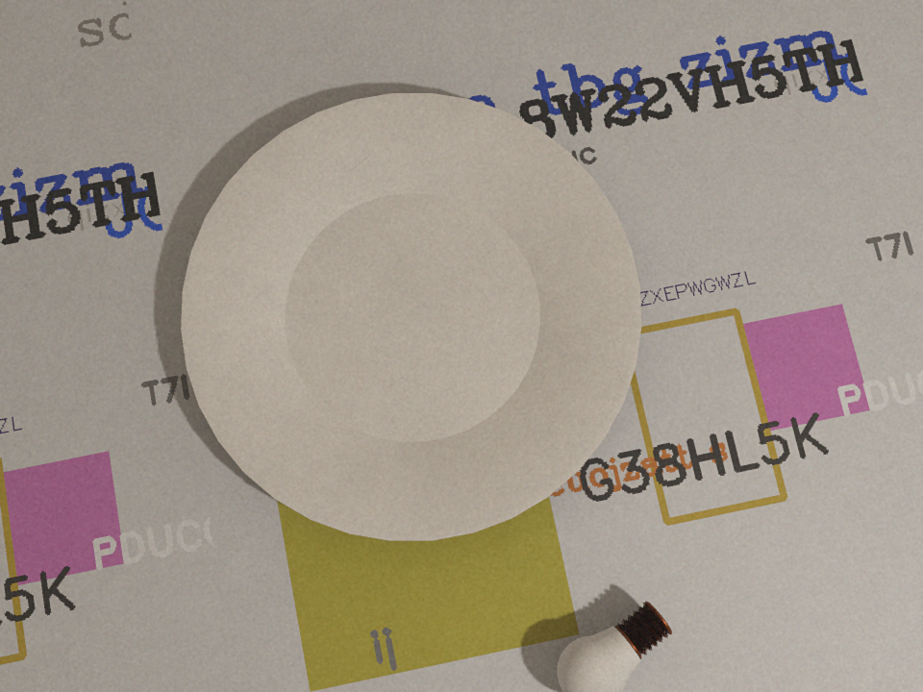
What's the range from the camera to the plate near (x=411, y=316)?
approximately 50 cm
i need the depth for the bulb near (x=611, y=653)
approximately 46 cm
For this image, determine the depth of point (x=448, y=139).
approximately 51 cm
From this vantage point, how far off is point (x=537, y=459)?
approximately 48 cm
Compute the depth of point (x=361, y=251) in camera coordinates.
approximately 51 cm
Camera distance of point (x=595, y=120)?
approximately 52 cm
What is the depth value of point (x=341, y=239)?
approximately 51 cm
